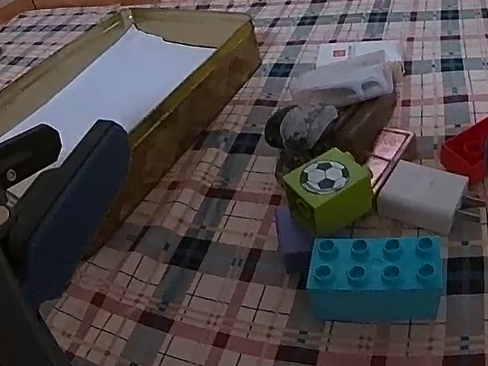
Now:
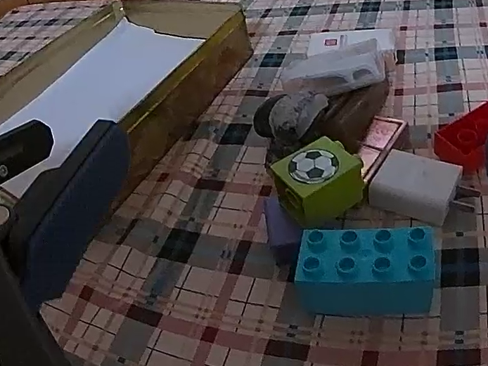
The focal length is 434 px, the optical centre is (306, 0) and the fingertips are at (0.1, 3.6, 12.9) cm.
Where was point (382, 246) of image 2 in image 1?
[391, 255]
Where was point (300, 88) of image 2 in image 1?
[310, 99]
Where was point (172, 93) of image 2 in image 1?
[183, 102]
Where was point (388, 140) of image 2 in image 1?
[396, 150]
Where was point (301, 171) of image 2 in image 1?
[312, 181]
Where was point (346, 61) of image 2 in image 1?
[354, 73]
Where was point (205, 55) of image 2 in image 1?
[216, 65]
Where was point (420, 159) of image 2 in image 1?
[428, 169]
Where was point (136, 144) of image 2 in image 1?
[146, 152]
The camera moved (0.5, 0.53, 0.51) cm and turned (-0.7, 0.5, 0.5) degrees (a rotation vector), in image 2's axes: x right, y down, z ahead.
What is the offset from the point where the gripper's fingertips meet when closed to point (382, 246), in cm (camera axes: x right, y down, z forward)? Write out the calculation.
Match in image 1: (391, 255)
Lens distortion: too large to triangulate
Depth ≈ 17.5 cm
Right of the camera ≈ 3.5 cm
Down from the camera ≈ 11.4 cm
From the fingertips = (right, down, depth) − fingertips = (3.5, 11.4, 17.5) − (0.1, 3.6, 12.9) = (3.4, 7.8, 4.6) cm
Between the fingers? no
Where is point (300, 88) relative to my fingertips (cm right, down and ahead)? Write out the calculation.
Match in image 1: (310, 99)
Lens distortion: small
Corrected for the turn = (310, 99) rotated by (0.7, -0.5, -0.5) degrees = (307, 93)
Disparity in x = 307 − 300 = 7 px, too small to triangulate
Depth ≈ 32.7 cm
Right of the camera = (x − centre x) × depth / focal length = (300 − 306) × 32.7 / 434 = -0.5 cm
Down from the camera = (y − centre y) × depth / focal length = (88 − 0) × 32.7 / 434 = 6.6 cm
From the fingertips = (right, down, depth) − fingertips = (-0.5, 6.6, 32.7) − (0.1, 3.6, 12.9) = (-0.6, 3.0, 19.8) cm
Between the fingers? no
